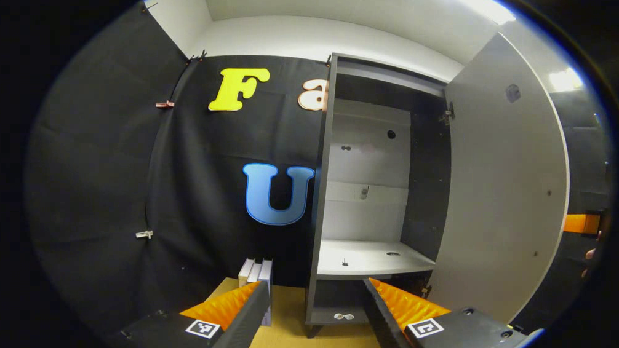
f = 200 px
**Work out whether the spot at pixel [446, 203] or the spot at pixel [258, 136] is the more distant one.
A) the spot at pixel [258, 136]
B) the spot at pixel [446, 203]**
A) the spot at pixel [258, 136]

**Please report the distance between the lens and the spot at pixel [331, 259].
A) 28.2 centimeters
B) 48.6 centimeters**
B) 48.6 centimeters

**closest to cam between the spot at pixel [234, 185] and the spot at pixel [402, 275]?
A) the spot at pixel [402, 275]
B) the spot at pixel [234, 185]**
A) the spot at pixel [402, 275]

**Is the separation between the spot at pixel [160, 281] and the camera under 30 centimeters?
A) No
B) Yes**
A) No

